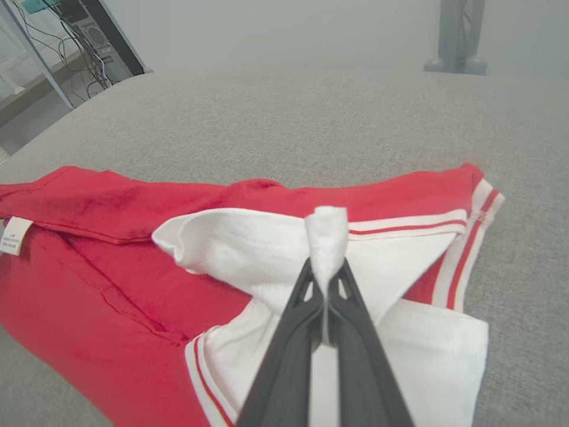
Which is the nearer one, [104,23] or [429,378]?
[429,378]

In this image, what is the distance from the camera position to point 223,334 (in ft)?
0.509

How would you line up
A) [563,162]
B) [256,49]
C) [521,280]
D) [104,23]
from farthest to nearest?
[104,23], [256,49], [563,162], [521,280]

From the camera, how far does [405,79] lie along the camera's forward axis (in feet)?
0.994

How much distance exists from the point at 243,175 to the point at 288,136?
0.059 metres

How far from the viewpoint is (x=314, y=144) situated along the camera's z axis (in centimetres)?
26.1

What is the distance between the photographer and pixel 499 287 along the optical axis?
13.9 cm

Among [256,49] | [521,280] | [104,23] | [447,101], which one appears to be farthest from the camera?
[104,23]

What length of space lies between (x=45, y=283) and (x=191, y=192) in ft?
0.422

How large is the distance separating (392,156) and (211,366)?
184mm

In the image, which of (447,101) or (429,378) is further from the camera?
(447,101)

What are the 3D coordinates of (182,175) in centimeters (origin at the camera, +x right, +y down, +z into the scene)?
(-9.8, -3.6, 29.7)

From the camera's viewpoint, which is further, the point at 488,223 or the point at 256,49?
the point at 256,49

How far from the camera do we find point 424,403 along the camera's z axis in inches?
4.66

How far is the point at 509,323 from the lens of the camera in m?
0.129

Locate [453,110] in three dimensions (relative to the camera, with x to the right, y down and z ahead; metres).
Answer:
(0.147, -0.091, 0.240)

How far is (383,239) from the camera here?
5.73 inches

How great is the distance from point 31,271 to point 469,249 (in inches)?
12.62

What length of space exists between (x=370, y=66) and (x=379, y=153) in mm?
482

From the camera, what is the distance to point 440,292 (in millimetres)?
145

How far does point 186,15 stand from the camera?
775mm

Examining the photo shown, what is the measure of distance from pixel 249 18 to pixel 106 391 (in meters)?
0.749

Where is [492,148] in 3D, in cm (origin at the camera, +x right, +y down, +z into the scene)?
(15.2, -4.8, 19.7)
